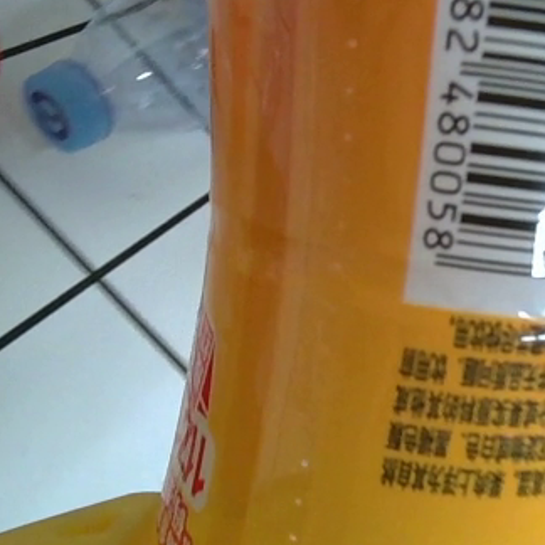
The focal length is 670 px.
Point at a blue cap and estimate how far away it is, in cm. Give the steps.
Pixel: (69, 108)
Edge pixels: (49, 67), (88, 145)
Apparent size = sqrt((88 - 49)**2 + (145 - 67)**2) = 87 px
Real size ~ 3.0 cm
Distance from the camera = focal length * real size / apparent size = 670 * 3.0 / 87 = 23.1 cm
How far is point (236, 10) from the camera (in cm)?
5.4
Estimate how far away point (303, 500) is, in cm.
5.5
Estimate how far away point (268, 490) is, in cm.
5.6
